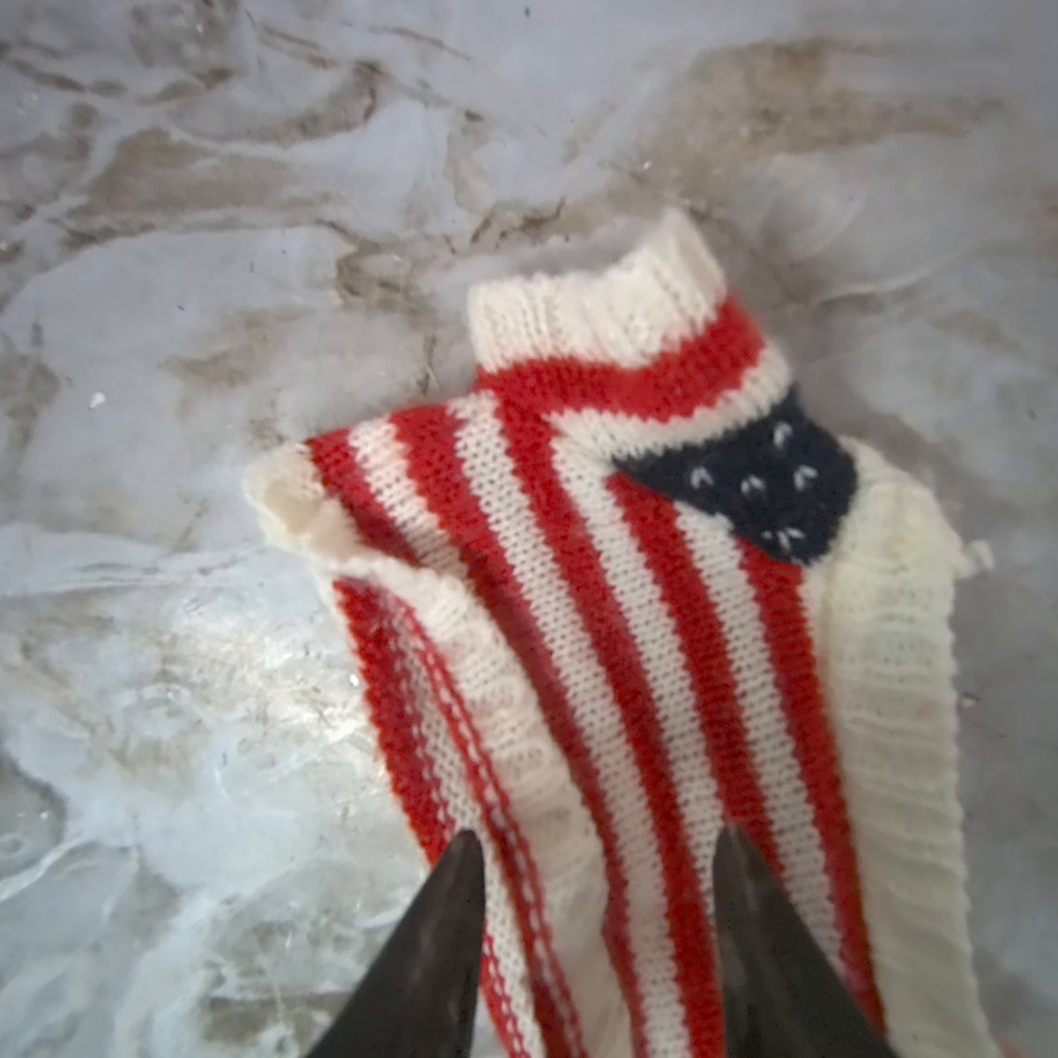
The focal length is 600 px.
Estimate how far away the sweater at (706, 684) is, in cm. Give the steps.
True size: about 10.7 cm
Opposite edges: (409, 823), (959, 567)
Apparent size = sqrt((959 - 409)^2 + (823 - 567)^2) = 607 px
Distance = focal length * true size / apparent size = 600 * 10.7 / 607 = 10.6 cm
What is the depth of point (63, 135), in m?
0.12
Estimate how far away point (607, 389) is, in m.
0.10
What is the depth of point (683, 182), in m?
0.11
